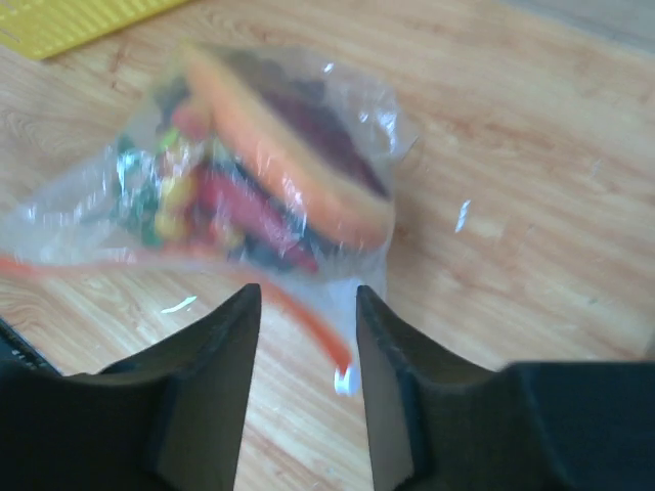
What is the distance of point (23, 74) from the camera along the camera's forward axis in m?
0.46

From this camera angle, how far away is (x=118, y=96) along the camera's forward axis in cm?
42.2

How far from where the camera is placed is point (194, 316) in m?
0.34

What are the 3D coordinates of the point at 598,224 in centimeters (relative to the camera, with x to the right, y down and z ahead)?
(20.1, -1.3, 28.9)

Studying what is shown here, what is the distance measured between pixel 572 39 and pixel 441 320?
259mm

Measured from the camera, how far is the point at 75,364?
353 mm

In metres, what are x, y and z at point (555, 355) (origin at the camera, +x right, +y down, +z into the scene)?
(0.161, 0.078, 0.274)

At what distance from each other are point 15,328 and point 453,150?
0.43 m

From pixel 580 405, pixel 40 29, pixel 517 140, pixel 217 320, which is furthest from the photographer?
pixel 40 29

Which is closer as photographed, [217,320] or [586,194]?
[217,320]

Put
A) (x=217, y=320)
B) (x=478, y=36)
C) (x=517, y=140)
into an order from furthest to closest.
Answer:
(x=478, y=36), (x=517, y=140), (x=217, y=320)

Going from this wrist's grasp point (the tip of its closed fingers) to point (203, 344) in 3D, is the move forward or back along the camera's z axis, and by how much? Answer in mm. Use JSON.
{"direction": "back", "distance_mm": 61}

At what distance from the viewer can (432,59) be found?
35.1 cm

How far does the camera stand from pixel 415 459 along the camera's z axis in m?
0.06

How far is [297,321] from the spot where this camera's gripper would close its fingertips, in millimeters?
176

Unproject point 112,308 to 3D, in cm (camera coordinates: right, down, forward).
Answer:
(-19.3, 6.0, 35.9)

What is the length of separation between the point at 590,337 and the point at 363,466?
0.599 feet

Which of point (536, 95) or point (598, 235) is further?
point (536, 95)

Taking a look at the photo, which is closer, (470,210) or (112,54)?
(470,210)

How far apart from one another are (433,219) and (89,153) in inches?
13.87

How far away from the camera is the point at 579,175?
0.985ft

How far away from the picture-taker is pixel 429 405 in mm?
45

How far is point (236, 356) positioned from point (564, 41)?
37.4 centimetres

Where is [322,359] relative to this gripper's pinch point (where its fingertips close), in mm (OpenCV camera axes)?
(5, 71, 159)

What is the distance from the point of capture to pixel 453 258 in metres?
0.31

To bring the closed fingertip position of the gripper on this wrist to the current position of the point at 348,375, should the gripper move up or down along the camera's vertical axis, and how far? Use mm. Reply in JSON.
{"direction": "down", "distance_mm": 81}

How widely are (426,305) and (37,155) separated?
0.43 m
